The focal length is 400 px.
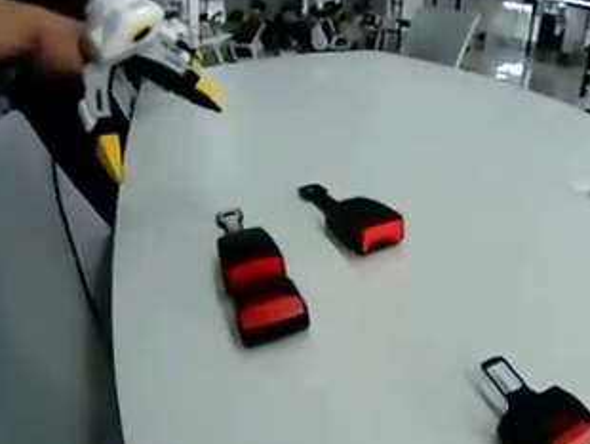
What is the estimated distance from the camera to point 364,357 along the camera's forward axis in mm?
250

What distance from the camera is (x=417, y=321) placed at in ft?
0.90

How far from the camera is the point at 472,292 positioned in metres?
0.29

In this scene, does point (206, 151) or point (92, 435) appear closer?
point (92, 435)

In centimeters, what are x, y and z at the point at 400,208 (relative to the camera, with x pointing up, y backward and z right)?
(1.5, -42.1, 11.2)

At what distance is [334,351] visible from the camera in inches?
10.14

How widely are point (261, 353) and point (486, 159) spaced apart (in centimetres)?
45.5

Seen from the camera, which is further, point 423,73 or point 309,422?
point 423,73

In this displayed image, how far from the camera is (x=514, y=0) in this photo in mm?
4923

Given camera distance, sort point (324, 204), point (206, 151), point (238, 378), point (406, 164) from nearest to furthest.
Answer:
point (238, 378)
point (324, 204)
point (406, 164)
point (206, 151)

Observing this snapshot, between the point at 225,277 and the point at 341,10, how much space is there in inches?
245.17

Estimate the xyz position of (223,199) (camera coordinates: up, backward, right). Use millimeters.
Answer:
(29, -475, -85)

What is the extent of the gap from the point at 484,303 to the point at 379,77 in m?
1.01

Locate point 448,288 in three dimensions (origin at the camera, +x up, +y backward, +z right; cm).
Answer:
(-5.2, -30.3, 12.2)

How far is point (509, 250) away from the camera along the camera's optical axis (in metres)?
0.34

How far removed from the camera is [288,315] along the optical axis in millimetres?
265

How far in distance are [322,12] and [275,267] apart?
20.364ft

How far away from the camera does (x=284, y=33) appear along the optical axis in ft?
17.85

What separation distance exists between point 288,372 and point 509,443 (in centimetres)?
14.4

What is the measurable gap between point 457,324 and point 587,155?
1.833ft

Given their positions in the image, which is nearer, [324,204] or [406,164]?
[324,204]

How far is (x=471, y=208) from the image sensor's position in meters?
0.42

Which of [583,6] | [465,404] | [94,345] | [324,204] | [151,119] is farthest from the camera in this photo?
[583,6]
